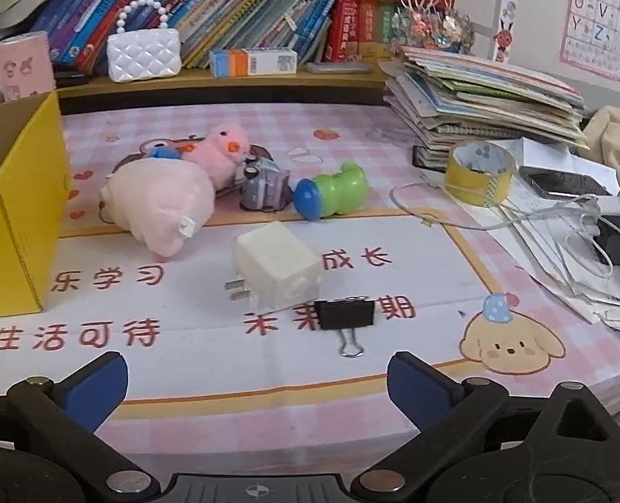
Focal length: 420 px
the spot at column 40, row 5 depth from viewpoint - 55.7 cm
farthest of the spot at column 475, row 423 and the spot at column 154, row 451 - The spot at column 154, row 451
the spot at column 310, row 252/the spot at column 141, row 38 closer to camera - The spot at column 310, row 252
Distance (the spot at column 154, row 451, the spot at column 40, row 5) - 74.9 cm
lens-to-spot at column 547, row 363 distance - 30.8 cm
